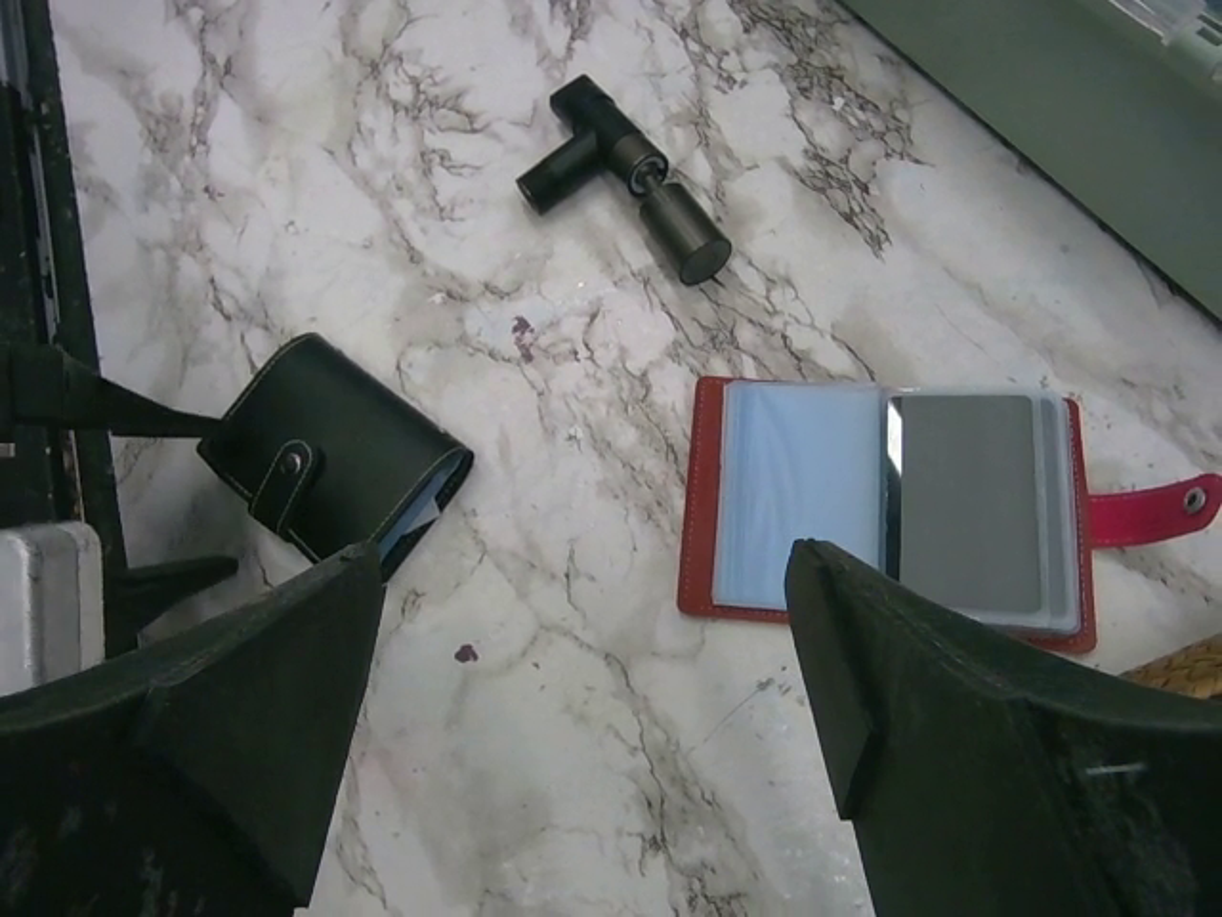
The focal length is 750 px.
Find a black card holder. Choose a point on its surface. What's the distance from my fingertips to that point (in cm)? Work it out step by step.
Where the fingertips would meet: pixel (587, 562), depth ≈ 14.9 cm
Black card holder: pixel (329, 457), depth ≈ 32.0 cm
Forward = object depth - fingertip depth = 32.0 - 14.9 = 17.1 cm
Right of the fingertips ≈ -11.8 cm
Down from the fingertips ≈ -2.2 cm
Distance = sqrt(forward^2 + right^2 + down^2) = sqrt(17.1^2 + (-11.8)^2 + (-2.2)^2) = 20.9 cm
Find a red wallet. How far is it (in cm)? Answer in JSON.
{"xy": [1138, 516], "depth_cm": 28.1}
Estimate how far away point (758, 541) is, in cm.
30.0
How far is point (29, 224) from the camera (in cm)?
41.6
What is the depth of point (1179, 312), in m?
0.321
